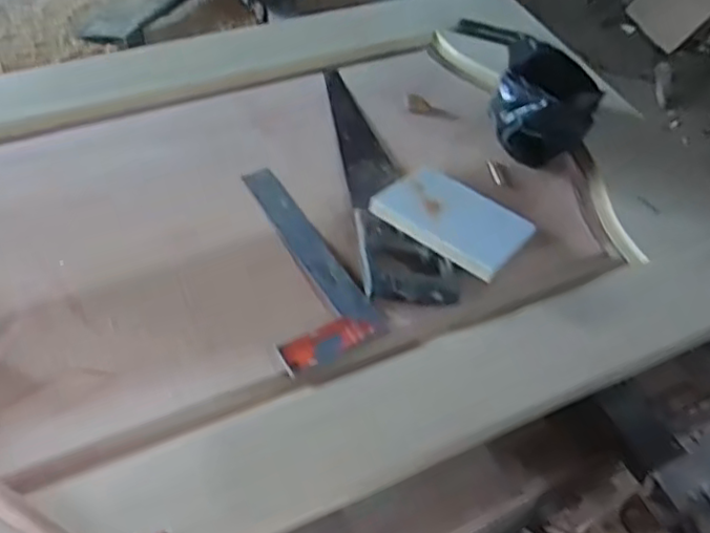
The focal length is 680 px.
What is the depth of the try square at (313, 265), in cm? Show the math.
Edges: (250, 174), (341, 357)
Real size ≈ 24.4 cm
Apparent size = √((341 − 250)² + (357 − 174)²) = 204 px
Distance = focal length × real size ÷ apparent size = 680 × 24.4 ÷ 204 = 81.3 cm
